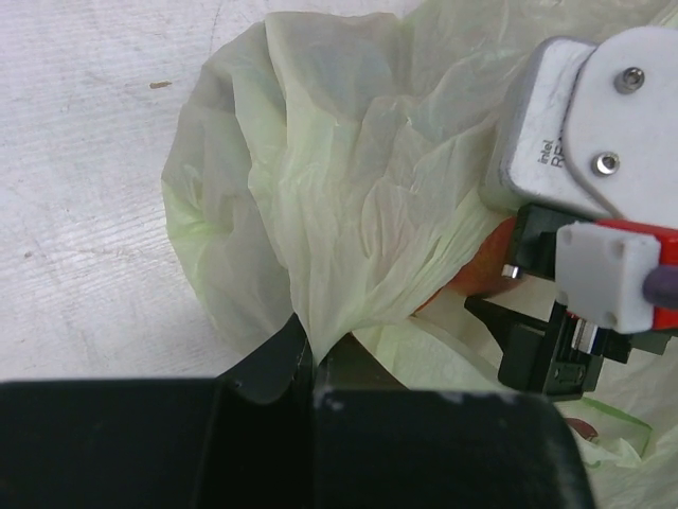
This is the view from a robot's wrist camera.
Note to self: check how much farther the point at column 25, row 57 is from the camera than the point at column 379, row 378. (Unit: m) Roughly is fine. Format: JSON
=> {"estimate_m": 0.15}
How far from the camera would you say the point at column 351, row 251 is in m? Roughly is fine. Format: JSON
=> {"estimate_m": 0.13}
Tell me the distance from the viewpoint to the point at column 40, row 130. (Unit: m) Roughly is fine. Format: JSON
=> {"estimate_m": 0.23}
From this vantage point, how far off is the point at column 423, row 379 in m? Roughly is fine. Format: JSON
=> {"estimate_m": 0.19}
